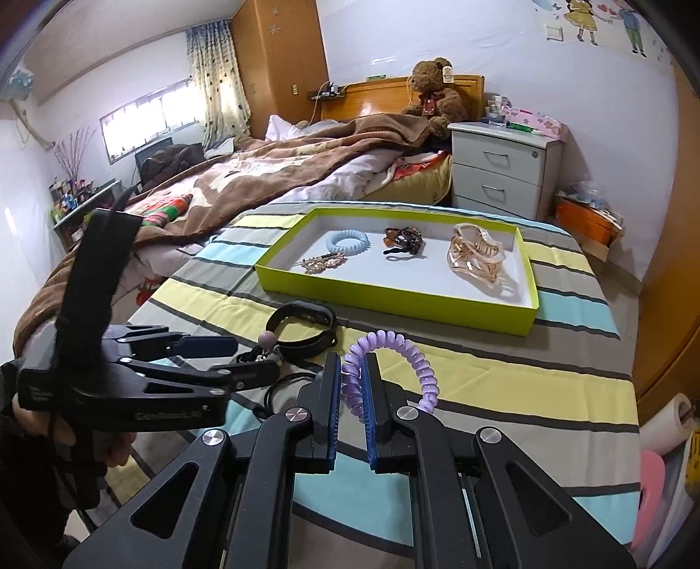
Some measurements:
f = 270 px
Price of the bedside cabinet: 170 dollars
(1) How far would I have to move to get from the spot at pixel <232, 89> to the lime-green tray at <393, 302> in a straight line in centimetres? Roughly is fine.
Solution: 284 centimetres
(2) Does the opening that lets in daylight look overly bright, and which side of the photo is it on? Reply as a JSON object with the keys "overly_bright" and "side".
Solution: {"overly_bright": true, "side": "left"}
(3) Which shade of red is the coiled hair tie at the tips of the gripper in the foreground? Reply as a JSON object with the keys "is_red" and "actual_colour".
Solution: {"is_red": false, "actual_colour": "light purple"}
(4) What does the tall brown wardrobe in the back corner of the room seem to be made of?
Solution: Wood or wood-look panels
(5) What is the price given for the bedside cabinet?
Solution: The bedside cabinet's price is given as 170 dollars.
